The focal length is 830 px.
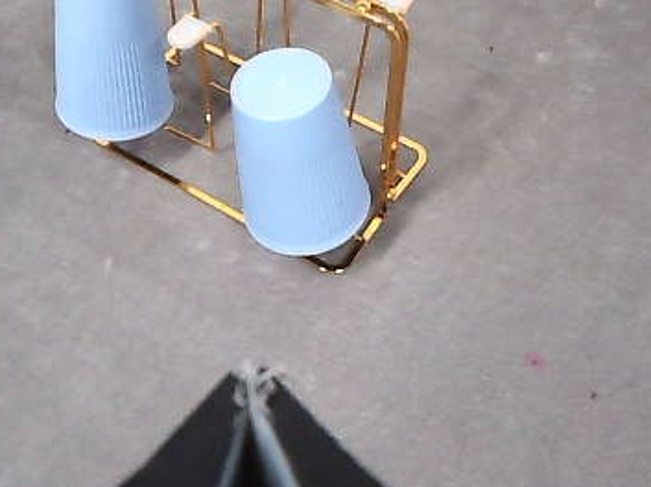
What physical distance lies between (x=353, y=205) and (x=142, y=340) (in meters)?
0.157

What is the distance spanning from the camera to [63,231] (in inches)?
22.02

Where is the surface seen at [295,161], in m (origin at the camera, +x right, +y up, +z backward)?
(-0.016, 0.045, -0.454)

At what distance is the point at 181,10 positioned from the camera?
68.3 centimetres

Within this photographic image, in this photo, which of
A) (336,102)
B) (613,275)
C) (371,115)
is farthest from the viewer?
(371,115)

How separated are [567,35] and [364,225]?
244 millimetres

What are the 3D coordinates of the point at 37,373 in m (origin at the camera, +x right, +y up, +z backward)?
(-0.177, -0.080, -0.502)

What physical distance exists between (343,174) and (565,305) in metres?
0.170

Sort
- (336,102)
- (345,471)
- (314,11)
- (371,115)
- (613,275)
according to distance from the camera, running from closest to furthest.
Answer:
(345,471)
(336,102)
(613,275)
(371,115)
(314,11)

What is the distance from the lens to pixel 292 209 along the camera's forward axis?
48.0 cm

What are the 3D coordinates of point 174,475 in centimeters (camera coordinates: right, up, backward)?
(-1.7, -2.6, -9.3)

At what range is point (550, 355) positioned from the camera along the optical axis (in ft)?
1.702

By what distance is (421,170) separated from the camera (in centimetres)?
59.5

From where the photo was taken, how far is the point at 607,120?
0.622 metres

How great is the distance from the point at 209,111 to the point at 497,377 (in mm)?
268

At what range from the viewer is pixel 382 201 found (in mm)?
568

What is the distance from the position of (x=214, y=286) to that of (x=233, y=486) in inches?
17.22

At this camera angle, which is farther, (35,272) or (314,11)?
(314,11)

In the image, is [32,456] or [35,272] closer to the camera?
[32,456]

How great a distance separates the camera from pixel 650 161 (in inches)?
23.71

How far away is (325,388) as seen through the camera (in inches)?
19.78

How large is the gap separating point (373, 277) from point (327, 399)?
90 millimetres

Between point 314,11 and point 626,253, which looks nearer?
point 626,253
